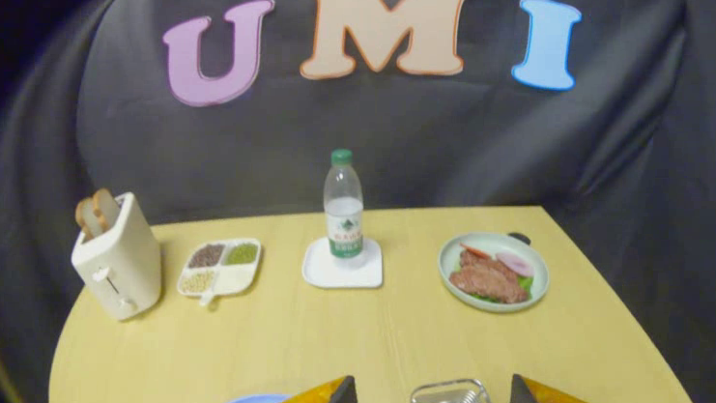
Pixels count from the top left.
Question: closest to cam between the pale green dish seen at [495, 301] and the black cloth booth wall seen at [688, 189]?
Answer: The pale green dish.

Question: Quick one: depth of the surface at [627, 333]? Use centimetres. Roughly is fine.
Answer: About 33 centimetres.

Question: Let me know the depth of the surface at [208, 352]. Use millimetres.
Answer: About 392 millimetres.

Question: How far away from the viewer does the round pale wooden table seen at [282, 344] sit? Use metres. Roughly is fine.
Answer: About 0.41 metres.

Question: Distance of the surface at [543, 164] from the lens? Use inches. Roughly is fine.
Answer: About 28 inches.

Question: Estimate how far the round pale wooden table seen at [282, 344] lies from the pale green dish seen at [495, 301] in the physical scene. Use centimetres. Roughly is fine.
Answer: About 34 centimetres.

